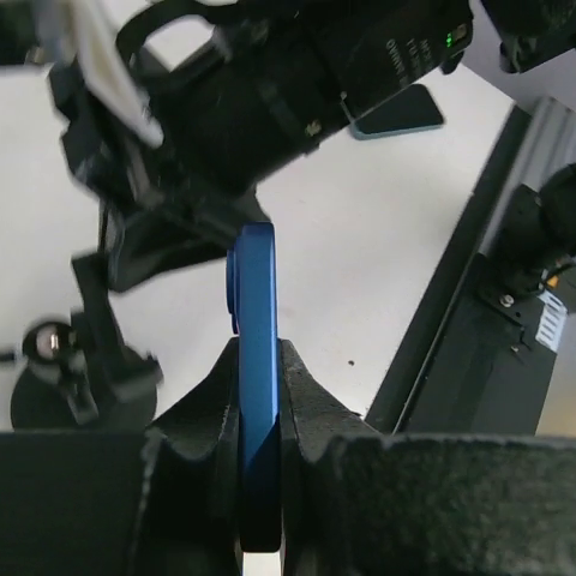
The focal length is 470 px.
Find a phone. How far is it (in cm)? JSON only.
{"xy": [256, 276], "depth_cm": 10.4}
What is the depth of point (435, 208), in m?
0.57
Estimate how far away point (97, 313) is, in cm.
23.6
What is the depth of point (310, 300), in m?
0.48
